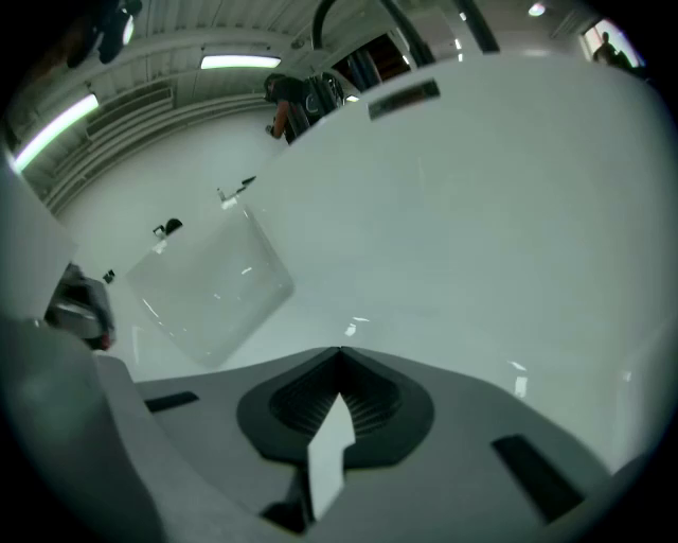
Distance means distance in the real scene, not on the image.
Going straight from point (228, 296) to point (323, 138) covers 59.5cm.
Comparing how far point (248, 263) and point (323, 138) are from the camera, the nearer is point (323, 138).
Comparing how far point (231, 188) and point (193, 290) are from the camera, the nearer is point (193, 290).
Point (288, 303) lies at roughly 57.8cm from the camera.
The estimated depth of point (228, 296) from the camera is 53.2cm.
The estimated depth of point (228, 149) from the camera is 203.9cm.
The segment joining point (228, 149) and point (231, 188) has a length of 74.1cm.
